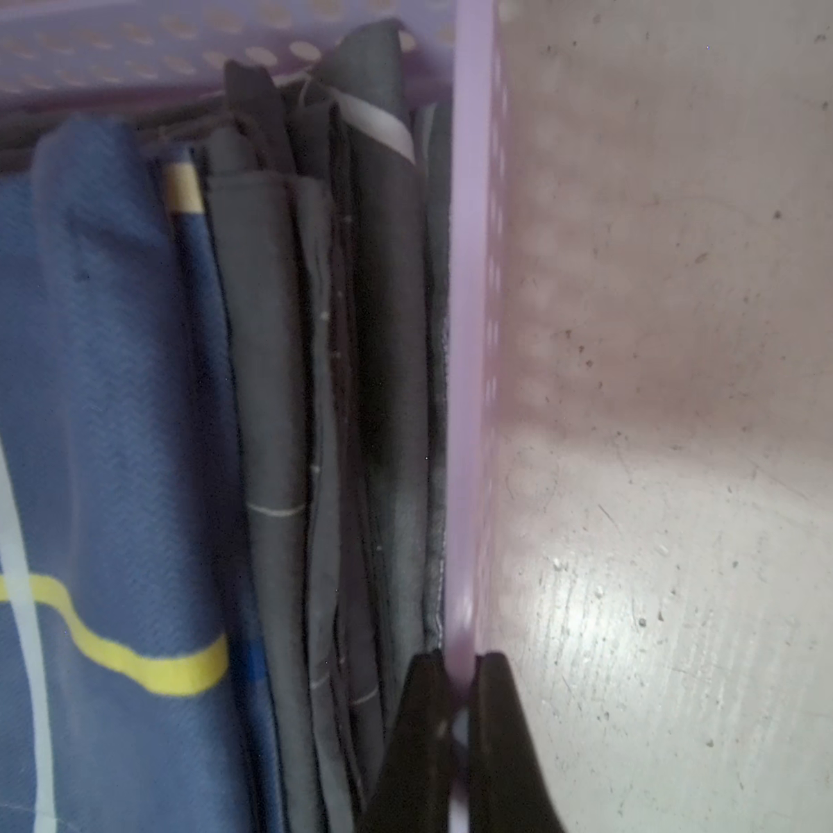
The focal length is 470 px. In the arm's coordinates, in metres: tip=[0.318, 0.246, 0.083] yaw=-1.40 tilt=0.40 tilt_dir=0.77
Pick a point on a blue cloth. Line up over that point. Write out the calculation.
Blue cloth: at (86, 325)
Where the gripper would land: (524, 542)
Error right in the picture ≈ -0.075 m
Error up in the picture ≈ 0.067 m
Picture right, in the arm's axes = (cos(yaw), sin(yaw)) = (cos(-1.40), sin(-1.40)) = (0.170, -0.985)
Picture up, in the arm's axes = (-sin(yaw), cos(yaw)) = (0.985, 0.170)
Move = error right * picture right + error up * picture up = -0.075 * (0.170, -0.985) + 0.067 * (0.985, 0.170) = (0.053, 0.085) m
New position = tip + move = (0.318, 0.246) + (0.053, 0.085) = (0.371, 0.331) m
Distance to move = sqrt(0.053^2 + 0.085^2) = 0.100 m
Lined up to begin with (within 0.02 m)? 0.100 >= 0.02, so no
